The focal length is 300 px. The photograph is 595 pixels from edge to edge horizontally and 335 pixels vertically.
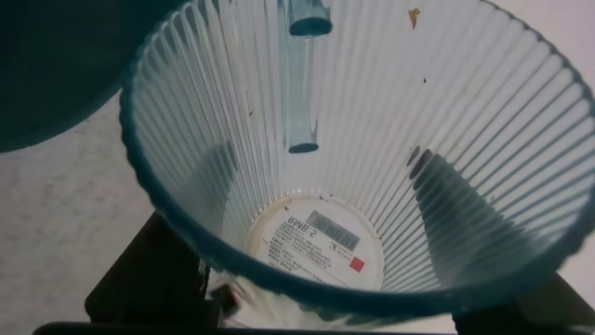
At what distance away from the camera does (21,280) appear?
0.706 feet

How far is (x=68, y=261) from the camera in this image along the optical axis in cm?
22.8

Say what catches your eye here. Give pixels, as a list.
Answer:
- dish [56, 75]
- cup [353, 140]

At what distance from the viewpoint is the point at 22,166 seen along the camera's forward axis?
0.19 metres

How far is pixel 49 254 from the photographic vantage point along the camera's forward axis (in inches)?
8.78

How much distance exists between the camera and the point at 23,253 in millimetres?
209

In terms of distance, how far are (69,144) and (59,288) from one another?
0.11 m

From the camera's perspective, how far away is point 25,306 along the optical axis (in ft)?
0.73

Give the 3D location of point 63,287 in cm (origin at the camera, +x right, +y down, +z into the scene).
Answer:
(-18.0, 9.0, 23.1)

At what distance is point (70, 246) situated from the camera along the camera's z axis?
0.744 ft

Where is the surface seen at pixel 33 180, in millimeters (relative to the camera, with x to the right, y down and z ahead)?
(-174, 7, 199)

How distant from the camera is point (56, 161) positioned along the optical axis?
208mm
